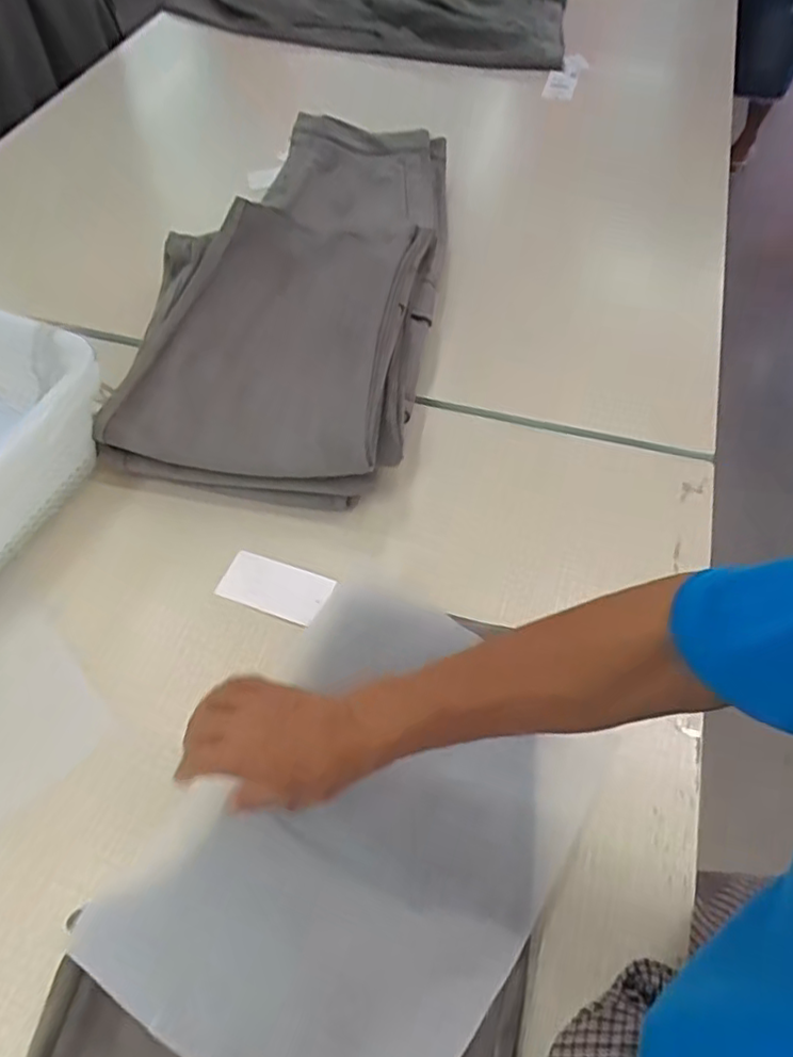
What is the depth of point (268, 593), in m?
0.667
